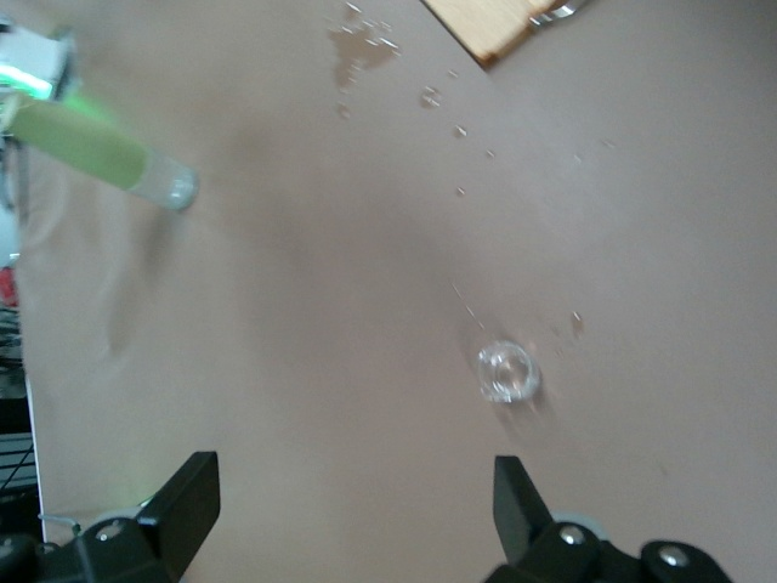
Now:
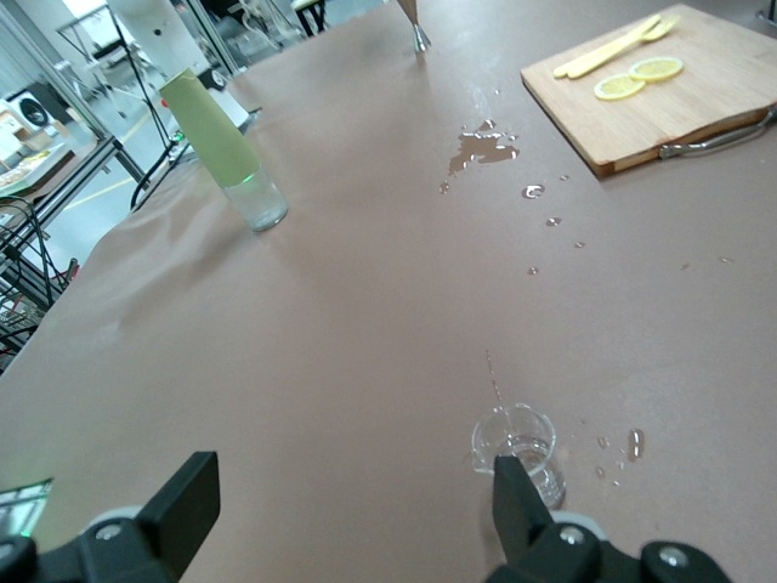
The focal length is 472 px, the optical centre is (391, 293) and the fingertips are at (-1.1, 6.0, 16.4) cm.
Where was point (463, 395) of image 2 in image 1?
[447, 322]
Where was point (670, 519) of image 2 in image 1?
[612, 370]
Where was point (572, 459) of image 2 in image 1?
[539, 350]
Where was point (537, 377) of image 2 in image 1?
[495, 291]
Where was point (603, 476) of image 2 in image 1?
[562, 355]
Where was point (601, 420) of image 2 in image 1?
[550, 313]
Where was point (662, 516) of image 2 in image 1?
[604, 371]
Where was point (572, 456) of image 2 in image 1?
[538, 347]
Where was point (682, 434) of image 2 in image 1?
[604, 307]
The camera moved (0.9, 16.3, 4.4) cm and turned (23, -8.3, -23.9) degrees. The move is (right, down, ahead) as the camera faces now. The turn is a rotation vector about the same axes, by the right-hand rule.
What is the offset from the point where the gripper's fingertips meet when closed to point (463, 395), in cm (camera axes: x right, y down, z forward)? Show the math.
In image 1: (447, 322)
Lens distortion: small
With the camera's turn undone = (447, 322) rotated by (-23, 8.3, 23.9) degrees = (466, 567)
Shift in y = 567 - 395 = 172 px
Pixels from centre = 567 - 293 = 274 px
Depth = (focal length × move down - pixels from centre × move ahead) / shift = (472 × 16.3 - 274 × 4.4) / 172 = (7693.6 - 1205.6) / 172 = 6488 / 172 = 37.7 cm
Right of the camera = (x - centre x) × depth / focal length = (463 - 391) × 37.7 / 472 = 5.8 cm
Down from the camera = (y - centre y) × depth / focal length = (395 - 293) × 37.7 / 472 = 8.1 cm
From the fingertips = (right, down, depth) - fingertips = (5.8, 8.1, 37.7) - (-1.1, 6.0, 16.4) = (6.9, 2.1, 21.3) cm
Between the fingers? no
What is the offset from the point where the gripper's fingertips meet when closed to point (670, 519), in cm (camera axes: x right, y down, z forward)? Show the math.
In image 1: (612, 370)
Lens distortion: small
With the camera's turn undone = (612, 370) rotated by (-23, 8.3, 23.9) degrees = (648, 741)
Shift in y = 741 - 519 = 222 px
Pixels from centre = 741 - 293 = 448 px
Depth = (focal length × move down - pixels from centre × move ahead) / shift = (472 × 16.3 - 448 × 4.4) / 222 = (7693.6 - 1971.2) / 222 = 5722.4 / 222 = 25.8 cm
Right of the camera ≈ 15.5 cm
Down from the camera ≈ 12.5 cm
From the fingertips = (right, down, depth) - fingertips = (15.5, 12.5, 25.8) - (-1.1, 6.0, 16.4) = (16.6, 6.5, 9.4) cm
Between the fingers? no
